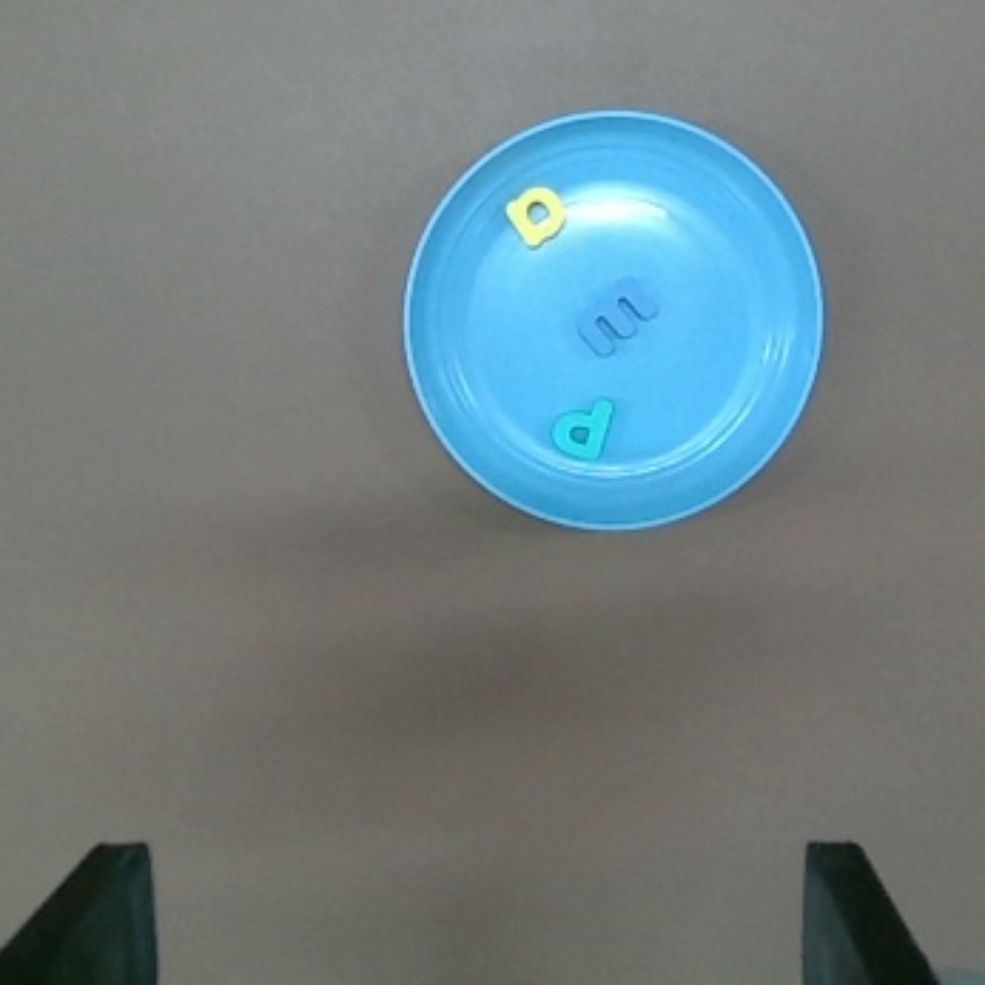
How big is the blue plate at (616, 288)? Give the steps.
Real size: about 19.6 cm
Edges: (613, 112), (613, 528)
Apparent size = 528 - 112 = 416 px
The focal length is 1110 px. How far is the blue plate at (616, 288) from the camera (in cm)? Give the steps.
Distance from the camera = focal length * real size / apparent size = 1110 * 19.6 / 416 = 52.3 cm
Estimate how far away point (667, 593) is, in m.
0.57
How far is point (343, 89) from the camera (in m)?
0.52
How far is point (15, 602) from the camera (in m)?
0.56
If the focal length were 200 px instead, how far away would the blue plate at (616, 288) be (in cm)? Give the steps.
Distance from the camera = focal length * real size / apparent size = 200 * 19.6 / 416 = 9.4 cm
